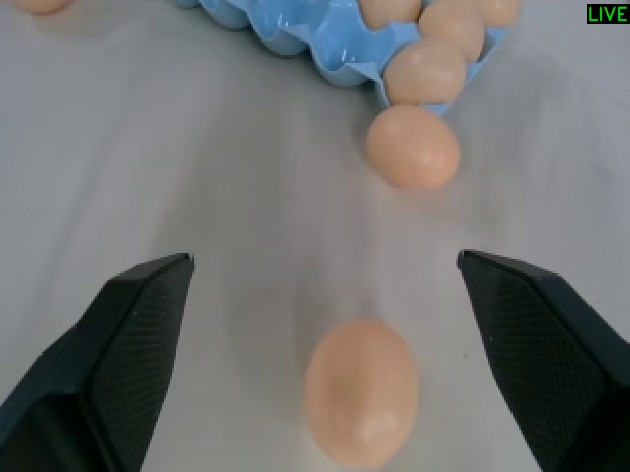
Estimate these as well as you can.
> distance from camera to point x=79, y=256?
Along the camera's viewing axis, point x=79, y=256 is 7.1 in out.
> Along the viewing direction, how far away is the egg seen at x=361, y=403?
In this image, the depth of the egg seen at x=361, y=403 is roughly 4.9 in.
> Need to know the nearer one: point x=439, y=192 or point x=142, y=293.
In this photo, of point x=439, y=192 and point x=142, y=293, the one closer to the camera is point x=142, y=293.
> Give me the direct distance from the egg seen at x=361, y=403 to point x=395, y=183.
The egg seen at x=361, y=403 and point x=395, y=183 sit about 4.9 in from each other.
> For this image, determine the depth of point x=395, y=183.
The range from the camera to point x=395, y=183 is 8.3 in.
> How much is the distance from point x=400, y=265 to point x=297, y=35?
The Euclidean distance from point x=400, y=265 to point x=297, y=35 measures 6.0 in.
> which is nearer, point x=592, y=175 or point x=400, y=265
Of point x=592, y=175 and point x=400, y=265, the lower depth value goes to point x=400, y=265.
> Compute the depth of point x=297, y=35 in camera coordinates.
From the viewpoint of this photo, point x=297, y=35 is 9.2 in away.
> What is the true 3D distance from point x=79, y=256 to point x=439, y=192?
From point x=79, y=256 to point x=439, y=192 it is 7.4 in.
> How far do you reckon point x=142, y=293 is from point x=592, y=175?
The distance of point x=142, y=293 from point x=592, y=175 is about 10.6 in.
